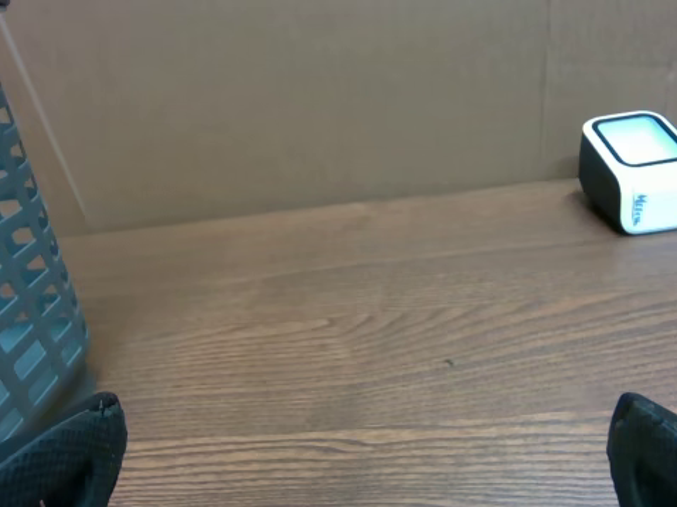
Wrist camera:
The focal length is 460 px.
Prompt: I want to know the distance between the gripper fingertips and the white barcode scanner at (645, 176). Report lengths in cm. Return JSON.
Response: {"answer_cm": 45.0}

